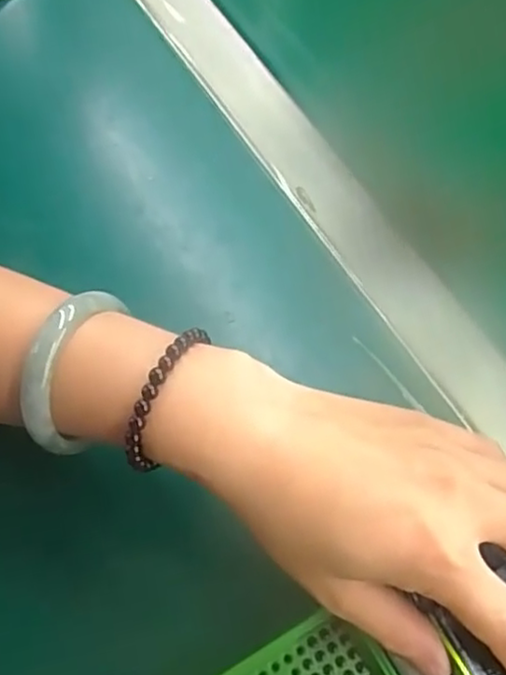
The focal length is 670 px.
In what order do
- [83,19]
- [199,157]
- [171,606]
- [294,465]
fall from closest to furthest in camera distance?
[294,465]
[171,606]
[199,157]
[83,19]

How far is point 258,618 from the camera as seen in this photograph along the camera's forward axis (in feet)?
0.969

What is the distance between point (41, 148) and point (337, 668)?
0.337 metres

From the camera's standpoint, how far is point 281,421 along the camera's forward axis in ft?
0.755

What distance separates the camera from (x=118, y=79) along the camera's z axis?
0.418m

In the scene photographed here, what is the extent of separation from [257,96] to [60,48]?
0.131 meters

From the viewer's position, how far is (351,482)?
0.723 ft

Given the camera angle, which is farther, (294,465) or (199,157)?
(199,157)

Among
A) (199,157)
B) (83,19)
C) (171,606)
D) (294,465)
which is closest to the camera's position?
(294,465)

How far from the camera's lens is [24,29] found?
0.437 m

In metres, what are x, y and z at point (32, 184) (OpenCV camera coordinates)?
(-0.137, -0.095, 0.417)

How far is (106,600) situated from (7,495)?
0.067 m

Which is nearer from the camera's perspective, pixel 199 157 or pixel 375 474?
pixel 375 474

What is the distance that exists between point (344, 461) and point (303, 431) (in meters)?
0.017

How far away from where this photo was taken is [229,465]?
22.5cm

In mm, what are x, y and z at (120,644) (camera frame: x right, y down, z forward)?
(-57, 132, 287)

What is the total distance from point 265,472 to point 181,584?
0.111m

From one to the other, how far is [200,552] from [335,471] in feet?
0.378

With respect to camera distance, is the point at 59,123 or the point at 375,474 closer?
the point at 375,474

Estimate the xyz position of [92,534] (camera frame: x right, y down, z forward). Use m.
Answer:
(-0.074, 0.091, 0.309)

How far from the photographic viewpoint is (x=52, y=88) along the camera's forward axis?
1.408 feet

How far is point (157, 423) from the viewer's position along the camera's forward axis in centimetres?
23.0

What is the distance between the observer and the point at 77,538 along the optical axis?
0.307m
